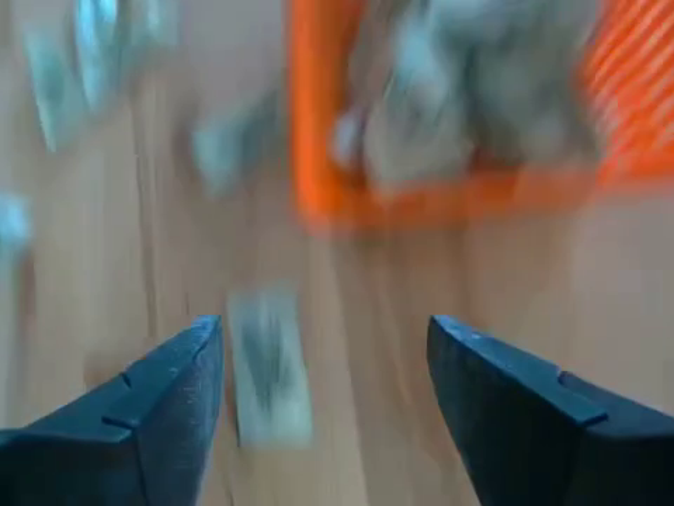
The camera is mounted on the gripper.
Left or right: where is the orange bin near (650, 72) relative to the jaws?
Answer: right
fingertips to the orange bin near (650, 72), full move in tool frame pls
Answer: right by 10.0 centimetres, up by 6.0 centimetres and forward by 5.3 centimetres
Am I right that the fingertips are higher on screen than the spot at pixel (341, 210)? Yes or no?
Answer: no
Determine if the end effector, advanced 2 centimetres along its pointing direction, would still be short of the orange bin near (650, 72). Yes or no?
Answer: yes
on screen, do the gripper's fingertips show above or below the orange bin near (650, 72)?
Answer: below
